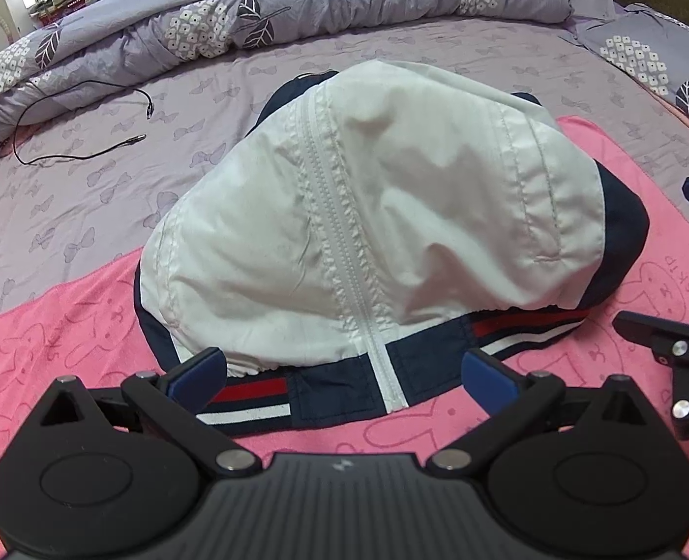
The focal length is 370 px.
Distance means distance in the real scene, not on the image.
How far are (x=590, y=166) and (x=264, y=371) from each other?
0.261 metres

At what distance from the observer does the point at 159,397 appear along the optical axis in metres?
0.083

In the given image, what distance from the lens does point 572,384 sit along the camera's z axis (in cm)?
24.7

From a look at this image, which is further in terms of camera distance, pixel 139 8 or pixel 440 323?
pixel 139 8

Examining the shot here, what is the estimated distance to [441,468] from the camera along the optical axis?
5.9 centimetres

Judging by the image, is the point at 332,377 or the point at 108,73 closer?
the point at 332,377

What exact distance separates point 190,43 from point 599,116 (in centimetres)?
75.9

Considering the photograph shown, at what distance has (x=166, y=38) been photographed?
539 mm

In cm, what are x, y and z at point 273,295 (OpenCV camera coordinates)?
(-4.9, 1.1, 25.3)

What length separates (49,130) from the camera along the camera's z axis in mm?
573

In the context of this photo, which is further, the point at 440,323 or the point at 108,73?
the point at 108,73

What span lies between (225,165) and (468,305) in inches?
8.26

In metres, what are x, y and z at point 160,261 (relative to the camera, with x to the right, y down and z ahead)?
(-0.147, -0.014, 0.267)

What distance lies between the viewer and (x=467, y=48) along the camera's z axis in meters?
0.588

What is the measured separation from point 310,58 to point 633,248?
61.9cm

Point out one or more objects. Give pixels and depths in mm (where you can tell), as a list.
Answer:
- pillow [649, 59]
- purple butterfly-print sheet [74, 192]: 442 mm
- pink towel [49, 340]: 296 mm
- thin black cable [83, 157]

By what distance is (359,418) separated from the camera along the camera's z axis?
0.251 meters

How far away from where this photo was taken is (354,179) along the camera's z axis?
0.228 meters
